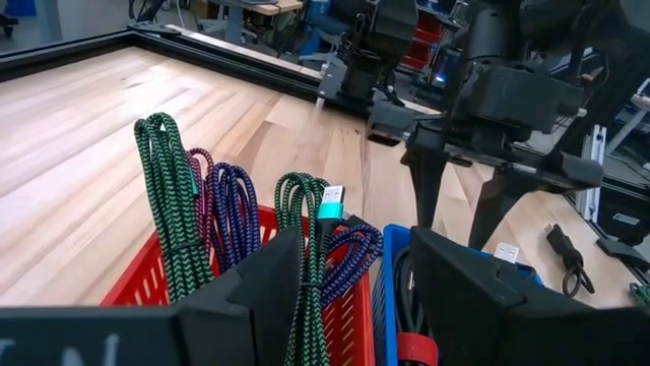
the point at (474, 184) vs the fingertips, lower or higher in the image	higher
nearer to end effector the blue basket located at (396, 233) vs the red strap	the red strap
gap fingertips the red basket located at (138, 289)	4.2 in
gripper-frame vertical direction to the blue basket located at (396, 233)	down
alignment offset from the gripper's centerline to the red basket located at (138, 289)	left by 3.8 in, down by 1.5 in
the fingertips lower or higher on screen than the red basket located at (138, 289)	higher
